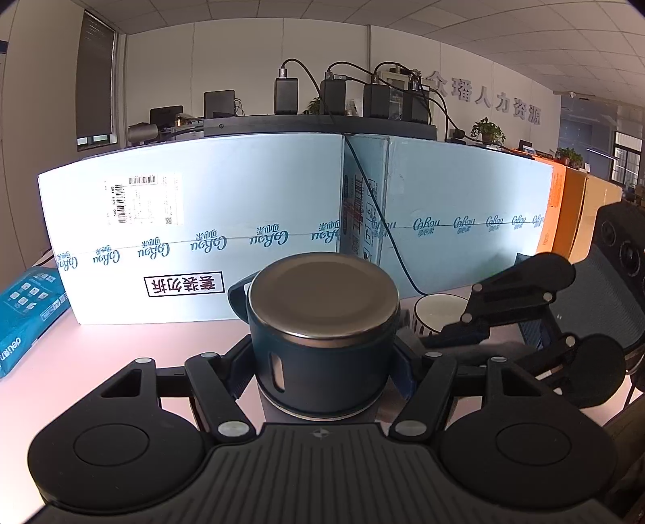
What is the direct line distance between the dark blue cylindrical container at (x=323, y=334) and the pink table at (x=121, y=347)? A rough figure will do. Answer: 44cm
Is the spot at pixel (x=286, y=326) less than 20cm out from the lens? Answer yes or no. Answer: Yes
Camera-to-spot at pixel (x=312, y=321) range? A rough figure will do. Answer: 10cm
